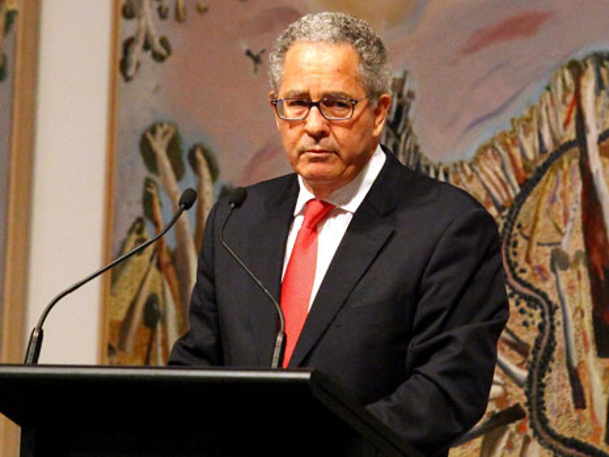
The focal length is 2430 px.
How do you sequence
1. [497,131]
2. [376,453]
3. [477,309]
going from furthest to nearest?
[497,131]
[477,309]
[376,453]

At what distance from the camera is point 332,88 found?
229 inches

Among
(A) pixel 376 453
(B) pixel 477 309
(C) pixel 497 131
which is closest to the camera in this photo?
(A) pixel 376 453

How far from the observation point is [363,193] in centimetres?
609

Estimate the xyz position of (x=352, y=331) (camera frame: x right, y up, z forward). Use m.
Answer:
(0.11, -0.24, 5.63)

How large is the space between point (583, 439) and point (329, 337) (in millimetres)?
2435

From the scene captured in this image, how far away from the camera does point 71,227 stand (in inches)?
376

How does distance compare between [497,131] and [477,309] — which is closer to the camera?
[477,309]

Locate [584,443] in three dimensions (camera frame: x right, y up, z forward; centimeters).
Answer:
(91, -70, 789)

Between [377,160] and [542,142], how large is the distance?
6.95ft

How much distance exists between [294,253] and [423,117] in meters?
2.60

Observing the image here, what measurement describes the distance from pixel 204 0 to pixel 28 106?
0.85 meters

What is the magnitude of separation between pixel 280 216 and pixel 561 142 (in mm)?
2166

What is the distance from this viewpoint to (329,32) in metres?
5.92

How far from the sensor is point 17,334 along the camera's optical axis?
31.1ft

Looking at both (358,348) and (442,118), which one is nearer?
(358,348)

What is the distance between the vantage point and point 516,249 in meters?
8.22

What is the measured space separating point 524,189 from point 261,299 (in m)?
2.47

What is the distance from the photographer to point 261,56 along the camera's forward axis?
30.2 feet

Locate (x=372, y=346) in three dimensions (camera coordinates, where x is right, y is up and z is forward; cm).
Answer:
(16, -27, 561)

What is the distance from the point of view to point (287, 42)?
6004 millimetres

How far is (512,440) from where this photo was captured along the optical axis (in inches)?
319
